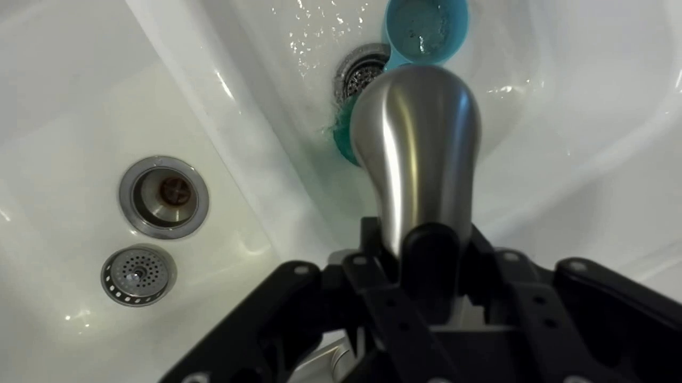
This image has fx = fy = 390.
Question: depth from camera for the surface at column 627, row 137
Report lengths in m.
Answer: 0.364m from the camera.

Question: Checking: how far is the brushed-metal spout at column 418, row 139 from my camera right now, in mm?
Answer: Approximately 142mm.

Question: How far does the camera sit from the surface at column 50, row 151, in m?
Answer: I'd say 0.484m.

